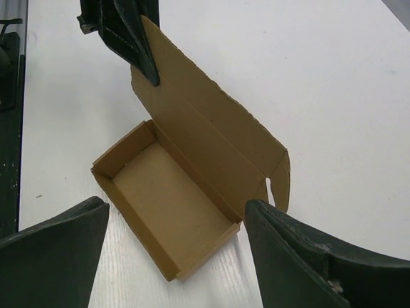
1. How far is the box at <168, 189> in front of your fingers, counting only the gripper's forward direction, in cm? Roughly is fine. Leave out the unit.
16
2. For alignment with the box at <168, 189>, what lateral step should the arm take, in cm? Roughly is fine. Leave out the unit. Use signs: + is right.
-2
